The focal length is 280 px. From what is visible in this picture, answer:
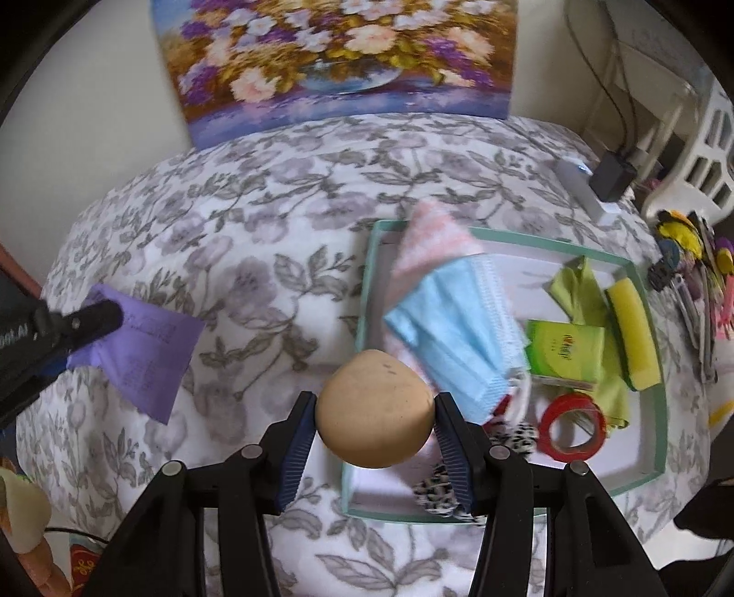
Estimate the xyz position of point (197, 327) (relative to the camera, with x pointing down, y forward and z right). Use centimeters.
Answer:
(0.4, 24.1, -17.2)

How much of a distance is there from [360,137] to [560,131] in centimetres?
41.9

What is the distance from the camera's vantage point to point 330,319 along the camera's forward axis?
9.27 inches

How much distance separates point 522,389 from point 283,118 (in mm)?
518

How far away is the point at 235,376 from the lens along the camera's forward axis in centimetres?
21.9

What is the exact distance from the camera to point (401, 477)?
0.589 feet

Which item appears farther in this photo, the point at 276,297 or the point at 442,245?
the point at 276,297

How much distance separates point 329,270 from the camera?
0.256m

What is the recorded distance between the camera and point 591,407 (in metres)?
0.150

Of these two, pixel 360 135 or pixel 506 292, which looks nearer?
pixel 506 292

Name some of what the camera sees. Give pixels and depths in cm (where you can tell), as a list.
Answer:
- green tray (642, 284)
- tan sponge (375, 410): 10.4 cm

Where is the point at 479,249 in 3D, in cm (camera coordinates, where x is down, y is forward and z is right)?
(-5.5, 19.4, 8.0)

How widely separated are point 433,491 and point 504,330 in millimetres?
110

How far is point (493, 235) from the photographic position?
0.763 feet

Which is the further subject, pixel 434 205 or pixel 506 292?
pixel 506 292

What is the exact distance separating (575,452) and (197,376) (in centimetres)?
32.4

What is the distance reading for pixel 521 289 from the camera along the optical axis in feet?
0.765

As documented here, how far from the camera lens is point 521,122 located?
37.8 centimetres
